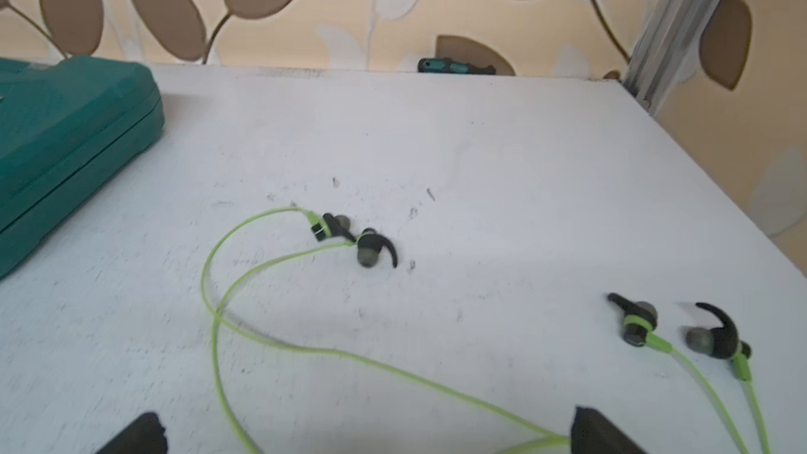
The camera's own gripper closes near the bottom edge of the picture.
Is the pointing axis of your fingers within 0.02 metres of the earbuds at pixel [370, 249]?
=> No.
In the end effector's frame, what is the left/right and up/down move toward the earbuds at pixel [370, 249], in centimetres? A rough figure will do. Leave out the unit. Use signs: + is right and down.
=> (1, 4)
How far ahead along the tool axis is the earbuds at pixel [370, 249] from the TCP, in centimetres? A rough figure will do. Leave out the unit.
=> 15
